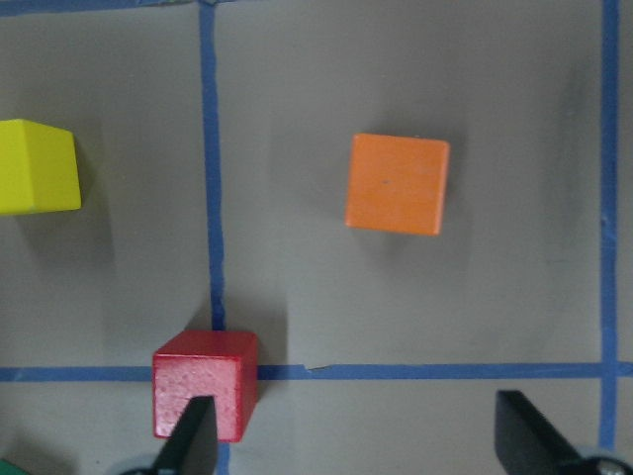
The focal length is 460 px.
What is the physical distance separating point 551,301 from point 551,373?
4.6cm

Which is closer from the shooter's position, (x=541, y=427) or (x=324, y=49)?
(x=541, y=427)

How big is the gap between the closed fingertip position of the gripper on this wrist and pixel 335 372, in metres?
0.138

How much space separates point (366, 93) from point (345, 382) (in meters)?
0.181

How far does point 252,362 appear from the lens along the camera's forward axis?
0.282m

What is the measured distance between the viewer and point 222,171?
288 mm

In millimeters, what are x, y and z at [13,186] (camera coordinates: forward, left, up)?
(244, 163, 27)

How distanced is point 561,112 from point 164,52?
9.59 inches

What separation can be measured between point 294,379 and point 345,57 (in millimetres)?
204

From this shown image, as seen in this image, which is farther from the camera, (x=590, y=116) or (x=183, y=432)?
(x=590, y=116)

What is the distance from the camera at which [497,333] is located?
0.287m

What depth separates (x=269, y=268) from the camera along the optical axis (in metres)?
0.292

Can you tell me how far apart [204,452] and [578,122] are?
0.270 meters

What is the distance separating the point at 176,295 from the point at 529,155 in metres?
0.236

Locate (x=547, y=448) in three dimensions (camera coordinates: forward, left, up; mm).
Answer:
(111, -55, -51)

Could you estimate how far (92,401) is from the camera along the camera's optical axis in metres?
0.304

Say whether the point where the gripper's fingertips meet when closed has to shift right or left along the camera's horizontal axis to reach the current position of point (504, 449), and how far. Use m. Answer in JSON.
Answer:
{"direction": "right", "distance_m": 0.044}

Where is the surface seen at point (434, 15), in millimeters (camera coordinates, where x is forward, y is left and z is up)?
(274, -69, 133)

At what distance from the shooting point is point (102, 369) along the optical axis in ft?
0.992

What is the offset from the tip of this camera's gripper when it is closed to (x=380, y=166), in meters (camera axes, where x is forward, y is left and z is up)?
(0.076, -0.020, 0.094)

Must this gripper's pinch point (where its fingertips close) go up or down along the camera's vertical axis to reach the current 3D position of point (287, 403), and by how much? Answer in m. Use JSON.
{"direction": "down", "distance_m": 0.050}

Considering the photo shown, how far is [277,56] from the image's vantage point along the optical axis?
0.921 ft

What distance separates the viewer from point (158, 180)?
290mm

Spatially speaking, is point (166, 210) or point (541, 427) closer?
point (541, 427)

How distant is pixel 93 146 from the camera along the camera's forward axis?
29.0cm
